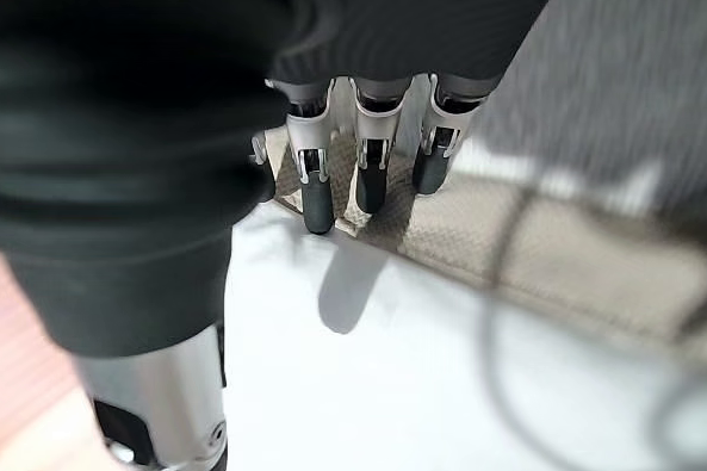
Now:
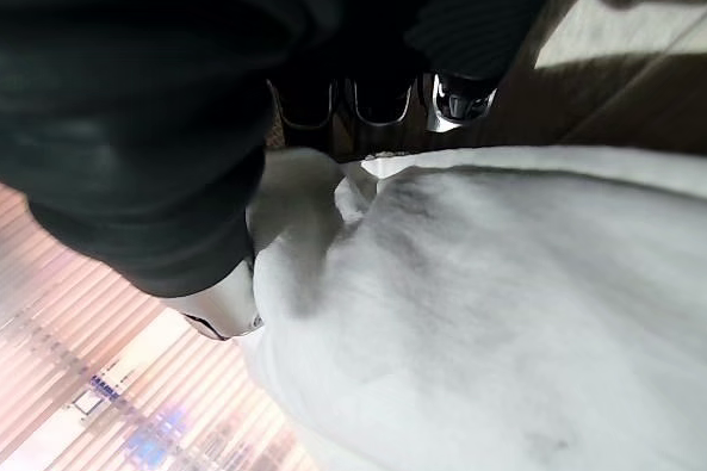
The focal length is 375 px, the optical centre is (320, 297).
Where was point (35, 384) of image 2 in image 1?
out of view
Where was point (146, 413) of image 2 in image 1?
out of view
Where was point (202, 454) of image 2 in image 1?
out of view
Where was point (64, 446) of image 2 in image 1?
out of view
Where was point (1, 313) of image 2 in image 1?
out of view
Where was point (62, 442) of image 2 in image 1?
out of view
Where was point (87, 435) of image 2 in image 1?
out of view
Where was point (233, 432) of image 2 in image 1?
out of view
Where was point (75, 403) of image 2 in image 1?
out of view
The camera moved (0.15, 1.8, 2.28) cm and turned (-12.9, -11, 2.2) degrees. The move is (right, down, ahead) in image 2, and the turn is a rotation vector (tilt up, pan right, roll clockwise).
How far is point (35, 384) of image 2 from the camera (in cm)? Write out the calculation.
Same point in image 1: out of view, so can't triangulate
Depth by eye: about 70.6 cm
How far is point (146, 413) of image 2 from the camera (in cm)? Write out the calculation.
Same point in image 1: out of view, so can't triangulate
Depth by eye: about 76.5 cm
